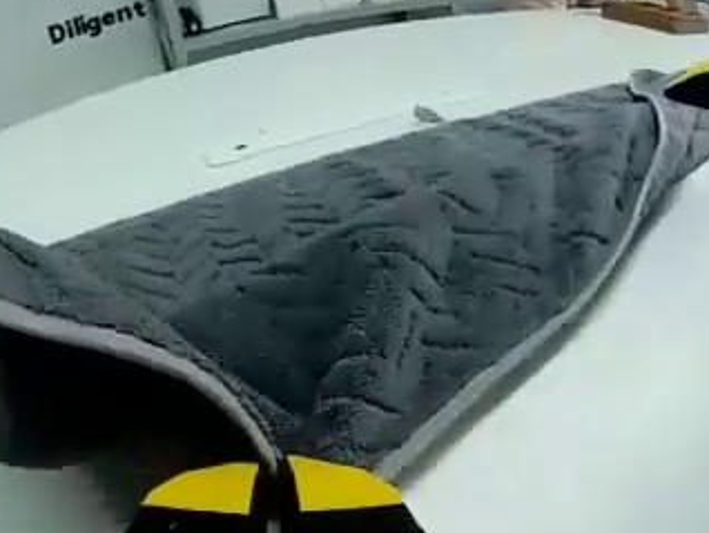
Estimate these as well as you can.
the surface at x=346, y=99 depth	47.6 cm
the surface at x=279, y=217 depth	26.8 cm
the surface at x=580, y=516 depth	11.6 cm
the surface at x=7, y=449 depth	13.9 cm
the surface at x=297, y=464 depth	10.2 cm
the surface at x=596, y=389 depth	15.4 cm
